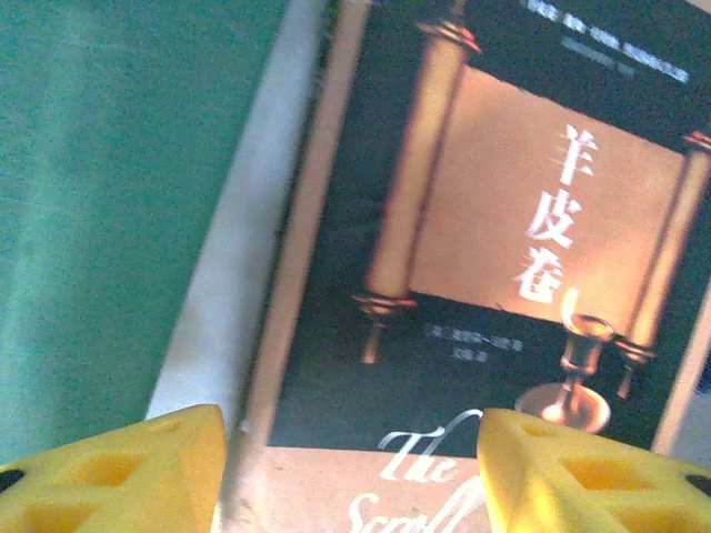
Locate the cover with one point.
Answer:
(499, 222)

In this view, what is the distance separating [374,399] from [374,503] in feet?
0.096

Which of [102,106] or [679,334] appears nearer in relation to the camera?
[102,106]

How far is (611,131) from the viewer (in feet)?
0.406

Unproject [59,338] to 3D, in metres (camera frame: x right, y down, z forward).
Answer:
(-0.065, 0.015, 0.098)

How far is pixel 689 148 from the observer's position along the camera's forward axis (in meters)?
0.134

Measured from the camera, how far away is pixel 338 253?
0.104 meters

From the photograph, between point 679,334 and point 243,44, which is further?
point 679,334

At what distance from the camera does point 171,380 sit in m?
0.108

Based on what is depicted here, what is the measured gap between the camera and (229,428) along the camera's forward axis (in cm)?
10.4

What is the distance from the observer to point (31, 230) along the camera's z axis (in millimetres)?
94

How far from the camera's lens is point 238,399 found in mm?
112

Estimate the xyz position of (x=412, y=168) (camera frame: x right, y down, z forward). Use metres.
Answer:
(0.016, -0.025, 0.107)

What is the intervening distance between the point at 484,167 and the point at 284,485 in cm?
9.5

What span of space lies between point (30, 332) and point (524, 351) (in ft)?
0.411

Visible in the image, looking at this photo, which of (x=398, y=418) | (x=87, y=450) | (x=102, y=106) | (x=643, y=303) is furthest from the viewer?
(x=643, y=303)

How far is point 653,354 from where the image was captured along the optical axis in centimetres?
14.2

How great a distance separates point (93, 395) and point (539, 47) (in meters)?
0.141
